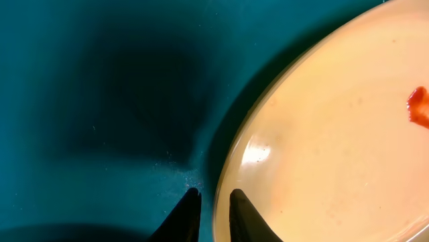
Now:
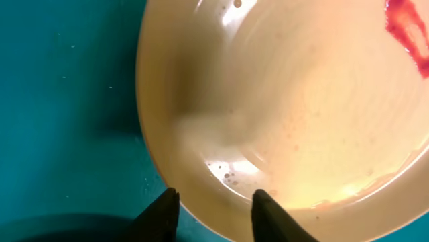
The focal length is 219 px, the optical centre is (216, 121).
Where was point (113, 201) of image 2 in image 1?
[63, 208]
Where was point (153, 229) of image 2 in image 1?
on the gripper
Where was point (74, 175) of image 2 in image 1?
[4, 186]
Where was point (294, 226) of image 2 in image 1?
on the gripper
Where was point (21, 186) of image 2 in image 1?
out of view
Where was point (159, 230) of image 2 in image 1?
on the gripper
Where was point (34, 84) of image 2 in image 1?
out of view
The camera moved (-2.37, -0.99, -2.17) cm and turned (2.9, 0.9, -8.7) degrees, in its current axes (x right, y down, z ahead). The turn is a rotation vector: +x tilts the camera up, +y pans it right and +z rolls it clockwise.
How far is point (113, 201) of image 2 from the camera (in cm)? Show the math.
Match in image 1: (63, 208)
Lens distortion: small
Without the rotation = (63, 208) rotated by (-2.9, -0.9, 8.7) degrees = (42, 197)
Parallax in x = 42 - 113 = -71 px
Pixels from centre = 42 - 216 = -174 px
Depth = (focal length * move right - pixels from centre * move ahead) / parallax = (219 * (-2.37) - (-174) * (-2.17)) / (-71) = (-519.03 - 377.58) / (-71) = -896.61 / (-71) = 12.6 cm
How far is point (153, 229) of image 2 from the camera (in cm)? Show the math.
Match in image 1: it moves with the camera, so can't triangulate
Estimated depth ~ 6.2 cm
